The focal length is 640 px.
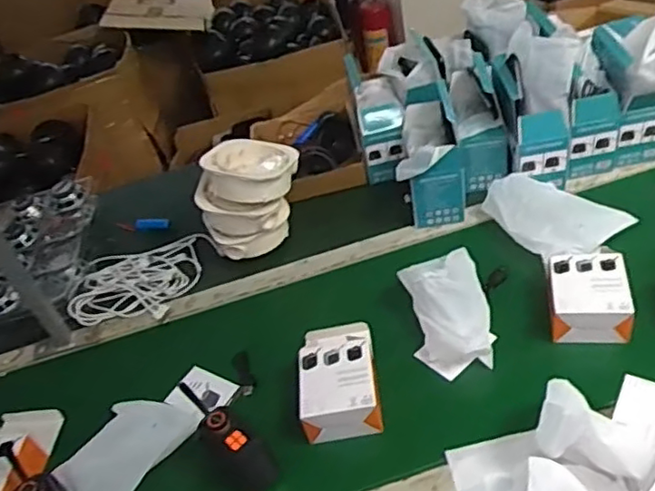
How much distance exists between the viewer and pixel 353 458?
839 mm

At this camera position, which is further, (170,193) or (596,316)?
(170,193)

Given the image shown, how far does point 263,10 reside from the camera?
8.200 feet

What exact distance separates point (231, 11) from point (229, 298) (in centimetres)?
184.1

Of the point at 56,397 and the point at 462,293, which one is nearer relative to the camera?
the point at 462,293

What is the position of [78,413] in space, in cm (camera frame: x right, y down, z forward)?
(-38.5, 26.0, 99.6)

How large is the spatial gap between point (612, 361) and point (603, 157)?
0.408 m

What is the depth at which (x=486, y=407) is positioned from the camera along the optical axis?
2.812 feet

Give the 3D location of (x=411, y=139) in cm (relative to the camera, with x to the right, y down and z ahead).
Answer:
(14.8, -18.7, 113.2)

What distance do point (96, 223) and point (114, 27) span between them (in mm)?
1426

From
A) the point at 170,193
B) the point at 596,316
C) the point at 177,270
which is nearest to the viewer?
the point at 596,316

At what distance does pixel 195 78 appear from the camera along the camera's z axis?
2.434 meters

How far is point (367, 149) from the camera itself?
3.984 ft

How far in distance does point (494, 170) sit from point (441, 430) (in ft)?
1.646

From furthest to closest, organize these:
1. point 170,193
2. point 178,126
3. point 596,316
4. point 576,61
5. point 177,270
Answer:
point 178,126 → point 170,193 → point 177,270 → point 576,61 → point 596,316

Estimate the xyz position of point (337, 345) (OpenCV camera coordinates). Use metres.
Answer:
(0.014, 0.142, 0.902)

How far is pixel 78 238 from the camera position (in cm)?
129.3

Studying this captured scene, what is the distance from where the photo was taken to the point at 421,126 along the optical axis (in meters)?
1.127

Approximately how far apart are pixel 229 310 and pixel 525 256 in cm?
49.7

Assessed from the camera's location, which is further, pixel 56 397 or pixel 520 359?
pixel 56 397

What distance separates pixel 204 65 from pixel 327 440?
74.76 inches

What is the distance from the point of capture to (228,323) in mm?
1054

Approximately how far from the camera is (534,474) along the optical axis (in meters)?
0.673
